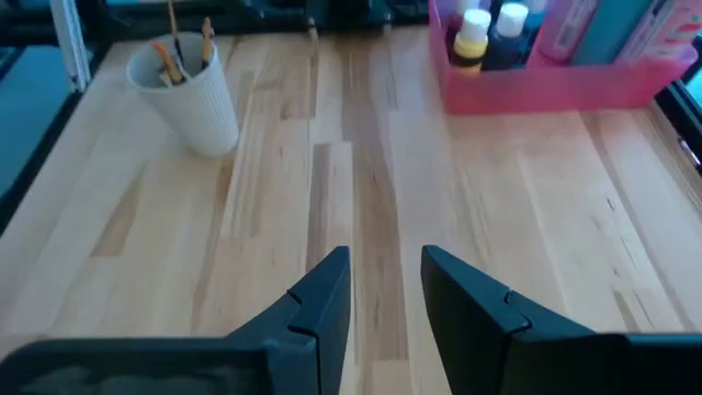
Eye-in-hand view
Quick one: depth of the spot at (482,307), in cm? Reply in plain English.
Looks like 6.6 centimeters.
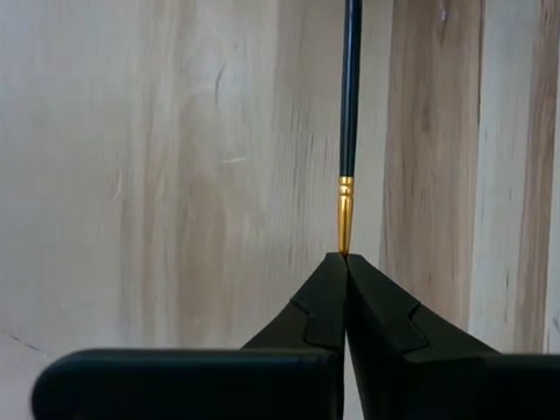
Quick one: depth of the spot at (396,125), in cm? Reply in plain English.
Looks like 14.1 centimeters.
